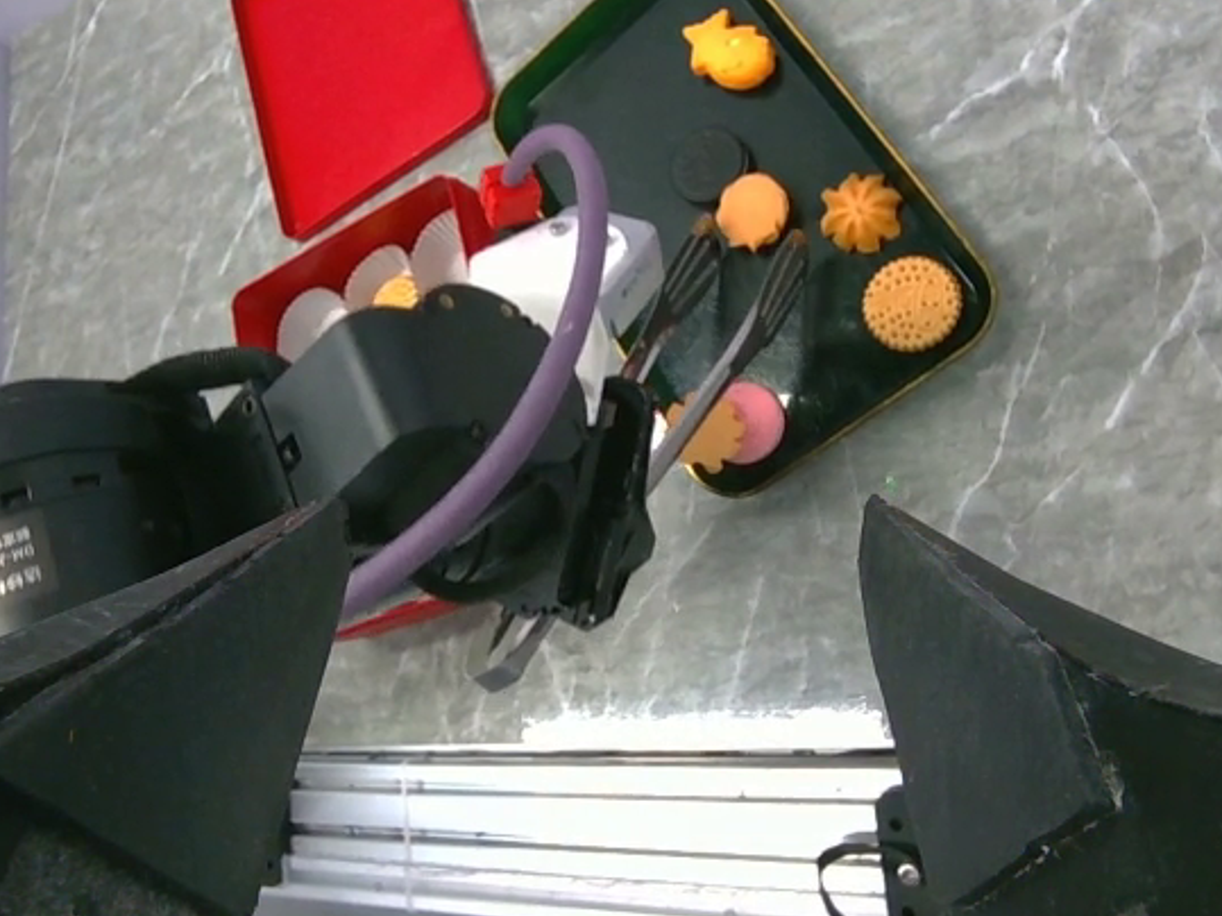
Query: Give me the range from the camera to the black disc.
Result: 0.517 meters.
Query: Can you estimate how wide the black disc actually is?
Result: 0.046 meters.
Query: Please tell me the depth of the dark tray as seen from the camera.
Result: 0.449 meters.
